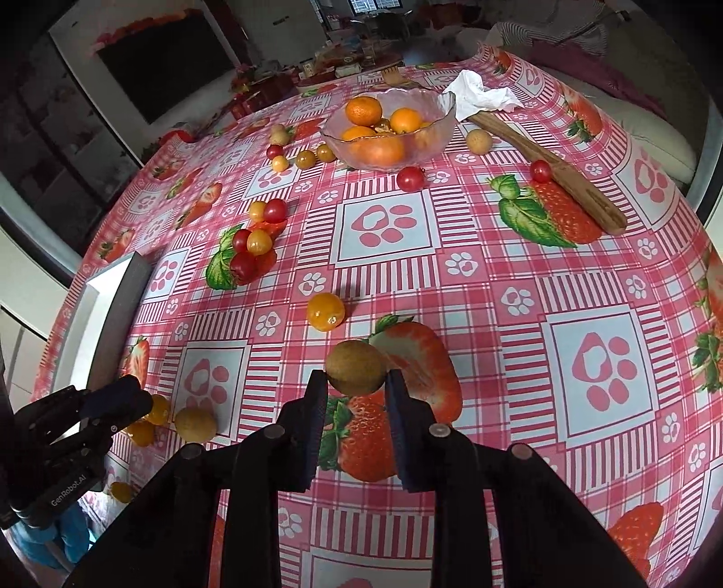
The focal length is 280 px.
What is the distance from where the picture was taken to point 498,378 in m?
0.121

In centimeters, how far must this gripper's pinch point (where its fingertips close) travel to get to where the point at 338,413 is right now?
2.2

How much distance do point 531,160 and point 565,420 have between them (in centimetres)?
20.9

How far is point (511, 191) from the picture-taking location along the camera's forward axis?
174mm

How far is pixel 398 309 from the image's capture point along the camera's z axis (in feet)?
0.514

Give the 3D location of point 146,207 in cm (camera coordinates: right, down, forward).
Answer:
(-44.1, -21.6, 44.0)

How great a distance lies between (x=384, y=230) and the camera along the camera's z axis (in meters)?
0.191

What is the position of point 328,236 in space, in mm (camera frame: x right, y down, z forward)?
(-20, -55, 204)

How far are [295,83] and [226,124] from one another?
1.431 meters

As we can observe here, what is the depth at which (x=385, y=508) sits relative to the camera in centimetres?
10.6

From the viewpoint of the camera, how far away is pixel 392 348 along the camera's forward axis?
14.6cm

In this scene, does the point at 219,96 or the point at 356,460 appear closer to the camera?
the point at 356,460

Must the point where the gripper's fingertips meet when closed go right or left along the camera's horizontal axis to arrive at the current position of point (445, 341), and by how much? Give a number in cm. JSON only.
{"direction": "right", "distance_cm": 4.7}

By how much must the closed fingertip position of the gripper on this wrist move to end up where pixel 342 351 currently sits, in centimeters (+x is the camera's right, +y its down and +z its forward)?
(-0.6, -1.9, -1.5)

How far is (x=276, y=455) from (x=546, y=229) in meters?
0.198

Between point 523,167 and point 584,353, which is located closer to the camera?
point 584,353

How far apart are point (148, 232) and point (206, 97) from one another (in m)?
3.088

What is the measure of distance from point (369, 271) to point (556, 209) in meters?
0.149

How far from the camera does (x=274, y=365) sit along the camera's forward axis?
0.163 metres

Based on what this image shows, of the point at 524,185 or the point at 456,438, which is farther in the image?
the point at 524,185

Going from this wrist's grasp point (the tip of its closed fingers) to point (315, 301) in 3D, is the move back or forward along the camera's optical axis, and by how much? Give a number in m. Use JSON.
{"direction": "forward", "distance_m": 0.027}

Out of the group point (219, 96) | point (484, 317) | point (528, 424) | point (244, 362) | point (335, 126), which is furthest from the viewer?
point (219, 96)

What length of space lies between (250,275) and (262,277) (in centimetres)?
1.0

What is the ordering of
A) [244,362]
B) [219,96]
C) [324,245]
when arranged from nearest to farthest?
1. [244,362]
2. [324,245]
3. [219,96]

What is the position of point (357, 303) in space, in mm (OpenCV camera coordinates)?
(2, -4, 168)

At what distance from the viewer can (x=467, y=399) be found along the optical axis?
12.2 cm

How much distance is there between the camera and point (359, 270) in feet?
0.591
